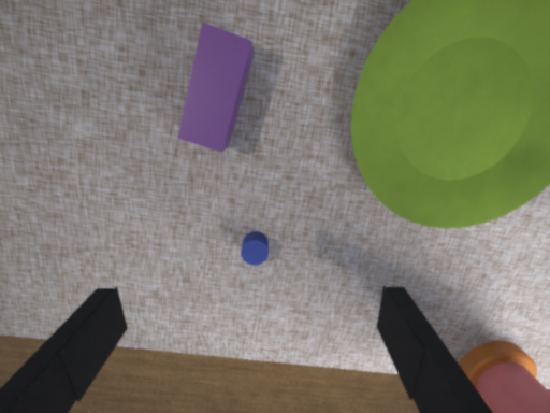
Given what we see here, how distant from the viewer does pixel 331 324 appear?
0.329 meters

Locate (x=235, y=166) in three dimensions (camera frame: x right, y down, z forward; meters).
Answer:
(-0.038, -0.040, 0.266)

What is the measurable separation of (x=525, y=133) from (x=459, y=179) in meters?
0.069

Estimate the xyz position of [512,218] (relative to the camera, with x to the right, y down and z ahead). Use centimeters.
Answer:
(25.4, 1.3, 28.9)

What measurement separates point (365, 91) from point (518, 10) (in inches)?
5.27

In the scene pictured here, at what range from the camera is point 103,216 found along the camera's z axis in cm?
28.0

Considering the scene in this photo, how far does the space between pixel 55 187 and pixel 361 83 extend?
0.306 m

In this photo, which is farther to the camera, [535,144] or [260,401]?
[260,401]

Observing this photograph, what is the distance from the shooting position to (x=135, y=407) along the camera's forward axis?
126.3 cm

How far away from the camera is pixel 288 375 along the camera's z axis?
3.998 feet

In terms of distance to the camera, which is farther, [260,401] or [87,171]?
[260,401]

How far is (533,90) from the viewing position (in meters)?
0.245

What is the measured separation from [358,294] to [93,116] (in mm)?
329

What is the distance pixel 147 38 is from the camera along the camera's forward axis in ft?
0.753

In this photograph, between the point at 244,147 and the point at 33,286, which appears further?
the point at 33,286

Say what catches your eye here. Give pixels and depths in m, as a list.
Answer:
- cylinder [255,248]: 0.270 m
- block [216,87]: 0.206 m
- plate [457,111]: 0.249 m

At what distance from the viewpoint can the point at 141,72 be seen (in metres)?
0.238

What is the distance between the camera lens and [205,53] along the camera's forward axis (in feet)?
0.652
